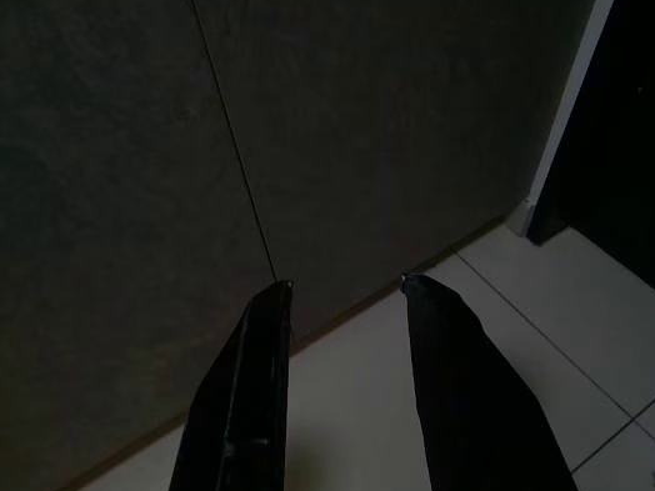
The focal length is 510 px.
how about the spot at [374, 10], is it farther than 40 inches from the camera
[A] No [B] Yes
A
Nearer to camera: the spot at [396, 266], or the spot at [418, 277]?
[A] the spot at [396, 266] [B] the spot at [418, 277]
B
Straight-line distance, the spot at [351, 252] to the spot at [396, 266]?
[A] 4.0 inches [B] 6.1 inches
B
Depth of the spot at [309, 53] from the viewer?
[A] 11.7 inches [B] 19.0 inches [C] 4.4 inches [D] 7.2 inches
B
